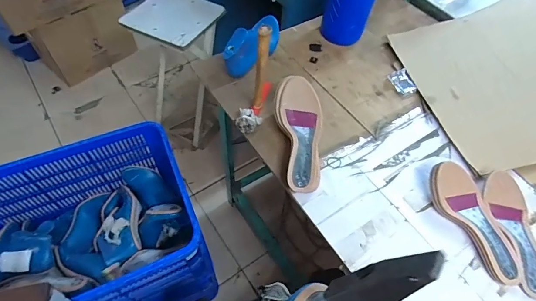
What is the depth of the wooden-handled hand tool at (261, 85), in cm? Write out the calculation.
Edge pixels: (271, 29), (244, 134)
Physical size across the line of sight ≈ 22.9 cm
Size in the image = sqrt((271 - 244)^2 + (134 - 29)^2) = 108 px
Focal length ≈ 330 px
Distance from the camera = focal length * physical size / size in the image = 330 * 22.9 / 108 = 70.0 cm
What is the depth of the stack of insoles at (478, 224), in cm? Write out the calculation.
Edge pixels: (436, 164), (511, 285)
Physical size across the line of sight ≈ 26.8 cm
Size in the image = sqrt((511 - 436)^2 + (285 - 164)^2) = 142 px
Distance from the camera = focal length * physical size / size in the image = 330 * 26.8 / 142 = 62.3 cm
